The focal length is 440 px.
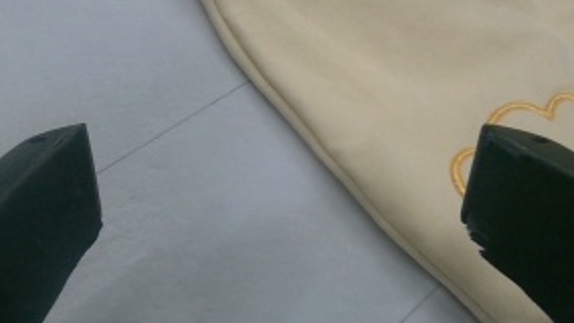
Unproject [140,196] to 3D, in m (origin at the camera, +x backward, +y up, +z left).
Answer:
(-0.134, -0.011, 0.046)

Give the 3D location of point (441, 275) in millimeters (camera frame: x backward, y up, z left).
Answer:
(-130, -34, -45)

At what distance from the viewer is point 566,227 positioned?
0.074 m

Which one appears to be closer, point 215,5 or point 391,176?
point 391,176

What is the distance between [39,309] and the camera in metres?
0.071

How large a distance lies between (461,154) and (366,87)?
39 millimetres

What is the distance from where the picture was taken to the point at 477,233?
3.67 inches

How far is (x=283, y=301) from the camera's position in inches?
4.89

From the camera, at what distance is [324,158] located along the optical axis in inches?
5.75

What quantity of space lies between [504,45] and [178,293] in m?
0.142

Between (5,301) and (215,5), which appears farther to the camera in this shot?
(215,5)

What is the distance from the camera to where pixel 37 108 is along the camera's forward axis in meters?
0.145

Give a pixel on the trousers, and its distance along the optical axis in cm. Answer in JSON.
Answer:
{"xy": [429, 57], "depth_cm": 16.2}

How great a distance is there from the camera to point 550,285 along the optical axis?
77 millimetres

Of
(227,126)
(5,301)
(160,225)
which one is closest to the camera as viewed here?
(5,301)

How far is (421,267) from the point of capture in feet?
0.443

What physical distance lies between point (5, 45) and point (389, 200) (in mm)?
148

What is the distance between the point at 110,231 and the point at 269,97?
0.071m
